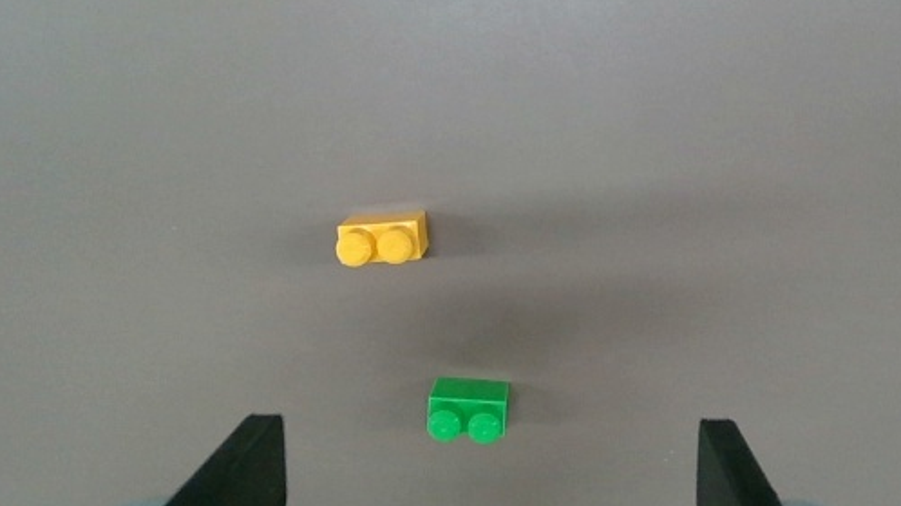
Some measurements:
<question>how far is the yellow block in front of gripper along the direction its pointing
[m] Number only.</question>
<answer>0.369</answer>
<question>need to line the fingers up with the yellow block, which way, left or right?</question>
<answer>left</answer>
